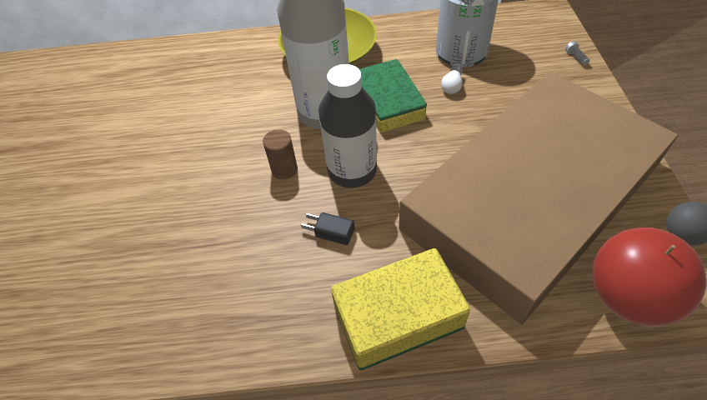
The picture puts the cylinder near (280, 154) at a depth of 0.498 metres.
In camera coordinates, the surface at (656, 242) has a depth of 0.381 metres.
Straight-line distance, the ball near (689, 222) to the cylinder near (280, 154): 0.379 metres.
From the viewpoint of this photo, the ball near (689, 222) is 0.434 metres away.
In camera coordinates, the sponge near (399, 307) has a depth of 0.396 metres.
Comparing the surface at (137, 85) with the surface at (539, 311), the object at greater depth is the surface at (137, 85).
